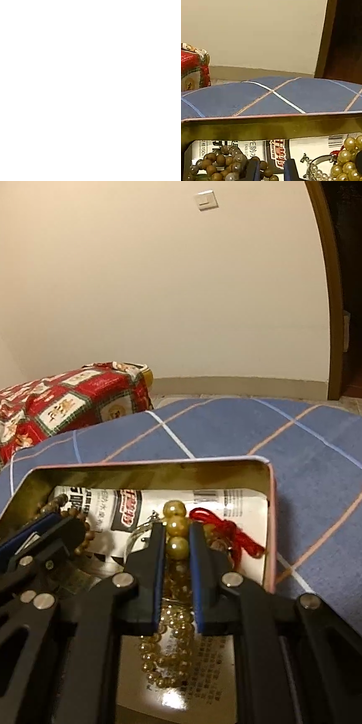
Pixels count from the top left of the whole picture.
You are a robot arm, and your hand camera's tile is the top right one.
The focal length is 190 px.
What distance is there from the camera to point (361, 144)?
0.431 feet

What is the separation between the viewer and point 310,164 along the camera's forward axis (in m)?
0.163

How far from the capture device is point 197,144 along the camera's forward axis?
0.162 meters

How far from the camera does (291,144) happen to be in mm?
177

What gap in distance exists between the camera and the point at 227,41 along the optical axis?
128.0cm

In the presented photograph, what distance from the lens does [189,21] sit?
1196 mm

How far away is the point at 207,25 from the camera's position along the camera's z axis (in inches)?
47.74

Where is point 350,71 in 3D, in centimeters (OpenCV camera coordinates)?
(77.2, -19.7, 176.3)

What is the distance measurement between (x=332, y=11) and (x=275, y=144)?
46.52 inches

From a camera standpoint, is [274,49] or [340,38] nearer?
[274,49]

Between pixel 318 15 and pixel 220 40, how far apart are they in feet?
2.244

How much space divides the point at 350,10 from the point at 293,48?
6.053 ft

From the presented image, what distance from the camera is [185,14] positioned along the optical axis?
1.163 m

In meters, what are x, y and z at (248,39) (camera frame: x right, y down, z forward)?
(-0.154, -0.349, 1.272)

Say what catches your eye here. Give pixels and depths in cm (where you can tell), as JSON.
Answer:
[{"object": "brown wooden bead bracelets", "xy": [218, 168]}, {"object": "tin", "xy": [330, 119], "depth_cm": 16.8}]

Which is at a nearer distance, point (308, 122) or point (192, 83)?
point (308, 122)

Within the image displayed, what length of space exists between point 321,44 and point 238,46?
1.890 feet

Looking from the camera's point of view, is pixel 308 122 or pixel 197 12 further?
pixel 197 12
